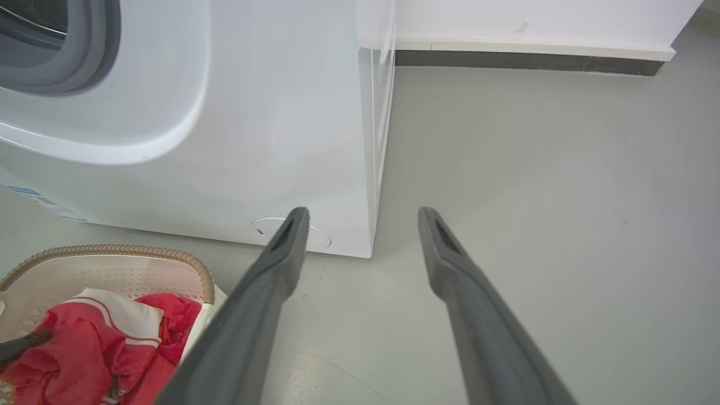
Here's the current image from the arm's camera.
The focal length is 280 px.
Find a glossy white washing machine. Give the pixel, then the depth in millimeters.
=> column 270, row 123, 221 millimeters
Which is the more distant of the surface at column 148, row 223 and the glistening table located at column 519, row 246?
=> Glistening table not visible
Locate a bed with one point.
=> Not in frame
